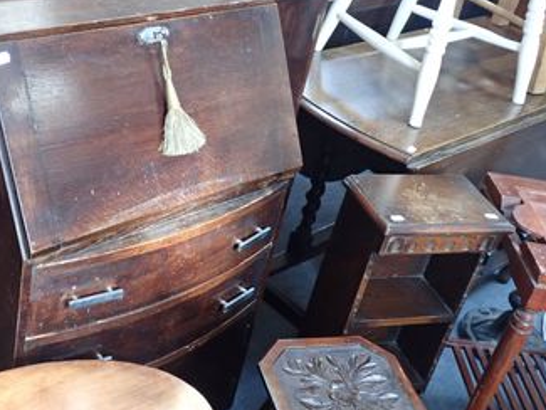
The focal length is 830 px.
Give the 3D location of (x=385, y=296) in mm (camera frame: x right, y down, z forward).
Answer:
(224, 183, 1674)

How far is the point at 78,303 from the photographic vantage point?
1.14 meters

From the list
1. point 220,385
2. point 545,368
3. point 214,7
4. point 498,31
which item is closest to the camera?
point 214,7

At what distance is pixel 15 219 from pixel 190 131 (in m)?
0.28

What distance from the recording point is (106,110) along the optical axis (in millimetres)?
1106

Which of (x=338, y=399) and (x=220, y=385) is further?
(x=220, y=385)

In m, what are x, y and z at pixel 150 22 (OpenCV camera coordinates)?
(-0.17, -0.25, 1.14)

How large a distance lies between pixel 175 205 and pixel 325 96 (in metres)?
0.71

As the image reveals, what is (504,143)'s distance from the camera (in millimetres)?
1935

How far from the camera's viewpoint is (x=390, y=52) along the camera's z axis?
1850 millimetres

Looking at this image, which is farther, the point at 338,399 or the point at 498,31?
the point at 498,31

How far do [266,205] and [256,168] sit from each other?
0.09 metres

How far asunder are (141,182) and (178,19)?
242mm

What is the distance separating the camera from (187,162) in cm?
121

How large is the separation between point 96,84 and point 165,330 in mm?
446

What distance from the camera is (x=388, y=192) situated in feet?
4.99

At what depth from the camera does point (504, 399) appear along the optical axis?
1.82 m

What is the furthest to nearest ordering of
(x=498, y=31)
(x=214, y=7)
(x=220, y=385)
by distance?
(x=498, y=31) > (x=220, y=385) > (x=214, y=7)

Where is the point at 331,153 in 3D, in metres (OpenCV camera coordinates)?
(0.13, -0.12, 1.87)

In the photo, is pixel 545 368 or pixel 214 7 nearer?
pixel 214 7

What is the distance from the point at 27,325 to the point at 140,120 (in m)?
0.32

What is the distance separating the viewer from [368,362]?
134cm

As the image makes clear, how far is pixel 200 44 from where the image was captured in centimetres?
122
